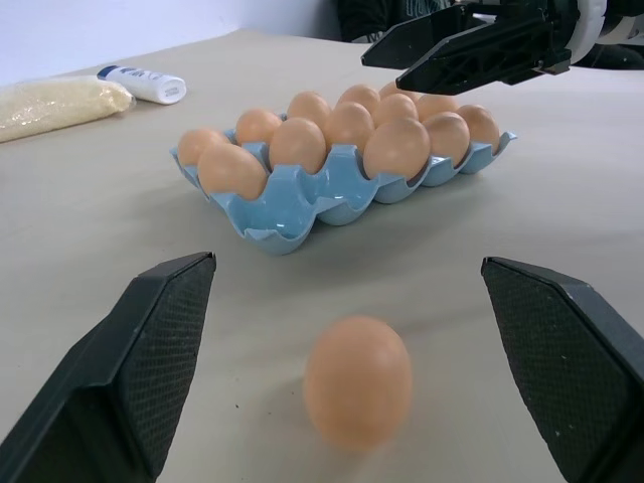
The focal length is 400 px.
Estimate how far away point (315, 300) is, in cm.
19.3
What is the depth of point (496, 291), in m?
0.098
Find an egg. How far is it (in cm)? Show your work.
Location: (358, 366)
Edge pixels: (357, 316), (357, 451)
Size in the image = 451 − 316 = 135 px
True size ≈ 4.6 cm
Depth = focal length × true size ÷ size in the image = 400 × 4.6 ÷ 135 = 13.6 cm
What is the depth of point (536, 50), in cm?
20.7
